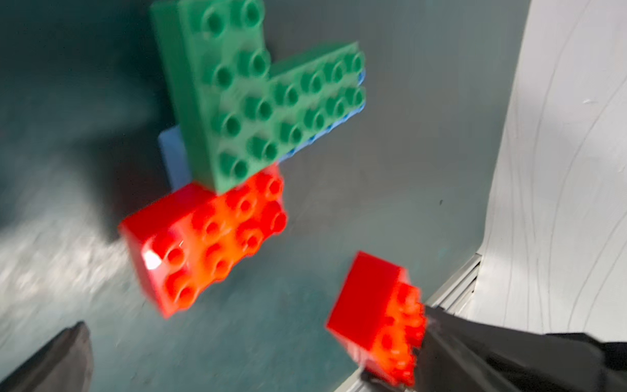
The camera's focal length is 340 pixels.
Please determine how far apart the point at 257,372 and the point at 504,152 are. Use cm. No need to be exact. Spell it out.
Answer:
fifty-nine centimetres
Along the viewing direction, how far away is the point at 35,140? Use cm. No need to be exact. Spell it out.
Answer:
ten centimetres
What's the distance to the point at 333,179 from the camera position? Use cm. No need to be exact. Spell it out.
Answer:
twenty-five centimetres
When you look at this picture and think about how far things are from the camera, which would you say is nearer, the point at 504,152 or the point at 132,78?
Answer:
the point at 132,78
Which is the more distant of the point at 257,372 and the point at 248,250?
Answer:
the point at 257,372
